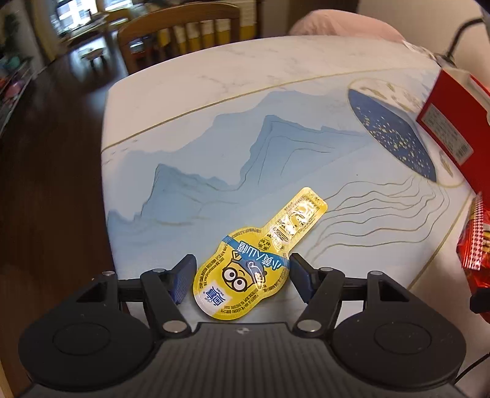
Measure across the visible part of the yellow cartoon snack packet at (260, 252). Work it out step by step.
Actual size ≈ 4.7 cm
Endpoints: (243, 227), (283, 284)
Apparent size = √((283 - 243)² + (284 - 227)²) = 70 px
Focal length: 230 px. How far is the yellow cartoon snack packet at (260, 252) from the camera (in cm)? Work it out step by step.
Depth = focal length × actual size / apparent size = 230 × 4.7 / 70 = 15.4 cm
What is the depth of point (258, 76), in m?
0.304
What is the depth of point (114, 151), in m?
0.227
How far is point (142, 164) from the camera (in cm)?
21.7
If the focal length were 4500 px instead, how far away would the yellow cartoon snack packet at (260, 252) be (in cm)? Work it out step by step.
Depth = focal length × actual size / apparent size = 4500 × 4.7 / 70 = 302.1 cm
